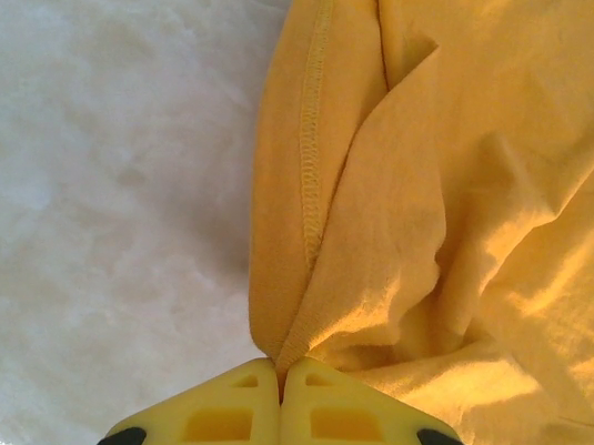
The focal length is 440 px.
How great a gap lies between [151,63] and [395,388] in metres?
0.194

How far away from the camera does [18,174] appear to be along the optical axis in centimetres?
19.4

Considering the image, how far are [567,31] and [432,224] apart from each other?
219mm

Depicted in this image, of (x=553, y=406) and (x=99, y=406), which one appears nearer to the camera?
(x=99, y=406)

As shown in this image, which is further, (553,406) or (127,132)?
(553,406)

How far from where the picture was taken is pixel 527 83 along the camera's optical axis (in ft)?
0.978

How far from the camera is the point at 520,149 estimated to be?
0.935 ft

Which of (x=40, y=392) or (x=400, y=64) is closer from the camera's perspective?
(x=40, y=392)

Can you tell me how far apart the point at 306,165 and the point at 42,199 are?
13.7cm

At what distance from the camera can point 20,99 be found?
0.651 feet

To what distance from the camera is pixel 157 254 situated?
0.689 feet

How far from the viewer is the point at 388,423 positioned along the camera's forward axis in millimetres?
67

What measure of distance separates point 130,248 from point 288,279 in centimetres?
11.9

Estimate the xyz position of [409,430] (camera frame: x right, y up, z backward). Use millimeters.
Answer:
(17, -31, -65)

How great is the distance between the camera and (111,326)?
19.8 centimetres

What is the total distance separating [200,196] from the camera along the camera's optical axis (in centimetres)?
22.1

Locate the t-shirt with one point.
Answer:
(373, 231)

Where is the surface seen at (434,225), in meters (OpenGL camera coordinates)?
(0.065, -0.002, -0.210)
